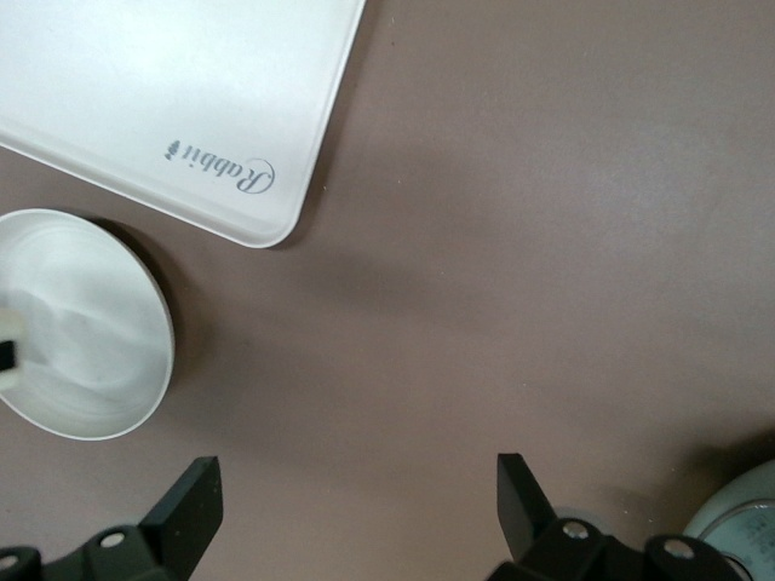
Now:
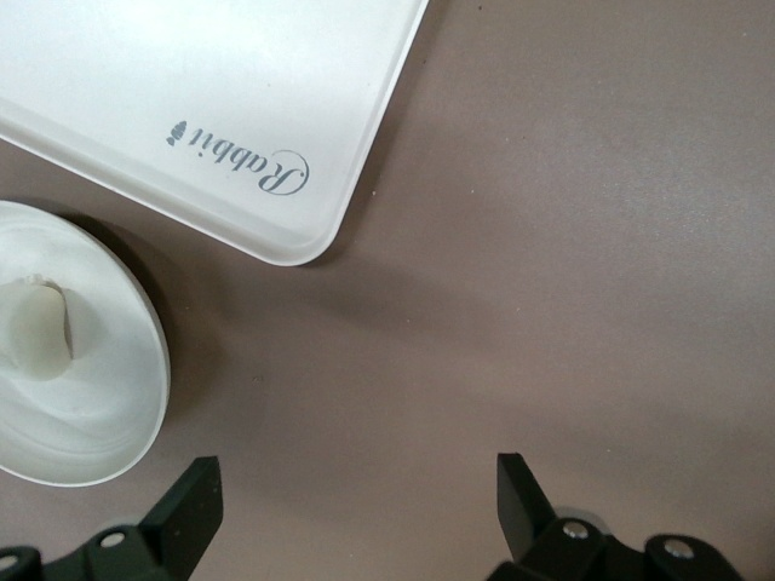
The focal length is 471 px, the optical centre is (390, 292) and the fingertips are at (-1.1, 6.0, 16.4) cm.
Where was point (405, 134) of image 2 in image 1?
[345, 142]
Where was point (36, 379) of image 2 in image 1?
[69, 356]
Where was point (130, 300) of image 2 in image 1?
[140, 284]
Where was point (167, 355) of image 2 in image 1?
[171, 328]
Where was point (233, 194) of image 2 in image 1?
[217, 194]
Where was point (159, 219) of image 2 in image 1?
[161, 218]
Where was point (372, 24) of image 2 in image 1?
[313, 60]
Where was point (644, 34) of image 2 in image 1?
[514, 56]
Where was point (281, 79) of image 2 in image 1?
[249, 104]
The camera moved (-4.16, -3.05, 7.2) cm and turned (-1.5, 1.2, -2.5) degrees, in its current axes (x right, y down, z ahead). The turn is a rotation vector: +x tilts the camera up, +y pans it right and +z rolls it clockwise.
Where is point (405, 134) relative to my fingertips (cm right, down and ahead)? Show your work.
Same point in image 1: (345, 142)
Lens distortion: small
With the camera's turn undone = (345, 142) rotated by (1.5, -1.2, 2.5) degrees = (342, 126)
Shift in x = 342 - 405 = -63 px
Pixels from centre = 342 - 390 = -48 px
Depth = (focal length · move right - pixels from centre · move ahead) / shift = (471 · (-4.16) - (-48) · 7.2) / (-63) = (-1959.36 - (-345.6)) / (-63) = -1613.76 / (-63) = 25.6 cm
Right of the camera = (x - centre x) · depth / focal length = (405 - 390) · 25.6 / 471 = 0.8 cm
Down from the camera = (y - centre y) · depth / focal length = (134 - 292) · 25.6 / 471 = -8.6 cm
Offset = (right, down, depth) - fingertips = (0.8, -8.6, 25.6) - (-1.1, 6.0, 16.4) = (1.9, -14.6, 9.2) cm
Between the fingers? no
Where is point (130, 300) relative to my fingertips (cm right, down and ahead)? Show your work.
Same point in image 1: (140, 284)
Lens distortion: small
With the camera's turn undone = (140, 284) rotated by (1.5, -1.2, 2.5) degrees = (128, 260)
Shift in y = 260 - 300 = -40 px
Pixels from centre = 260 - 292 = -32 px
Depth = (focal length · move down - pixels from centre · move ahead) / shift = (471 · (-3.05) - (-32) · 7.2) / (-40) = (-1436.55 - (-230.4)) / (-40) = -1206.15 / (-40) = 30.2 cm
Right of the camera ≈ -16.9 cm
Down from the camera ≈ 0.5 cm
Offset = (right, down, depth) - fingertips = (-16.9, 0.5, 30.2) - (-1.1, 6.0, 16.4) = (-15.8, -5.5, 13.8) cm
Between the fingers? no
